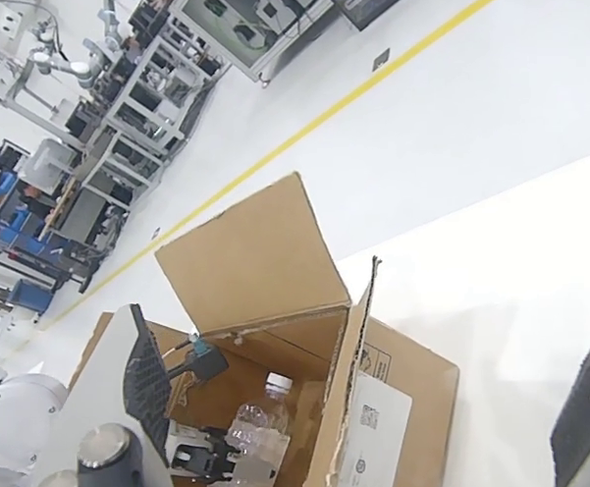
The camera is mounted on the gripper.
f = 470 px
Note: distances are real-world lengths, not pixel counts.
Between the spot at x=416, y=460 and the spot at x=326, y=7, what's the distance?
3.47 m
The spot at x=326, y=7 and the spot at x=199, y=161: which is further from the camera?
The spot at x=199, y=161
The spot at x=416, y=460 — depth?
0.40 m
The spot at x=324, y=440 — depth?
0.34 m
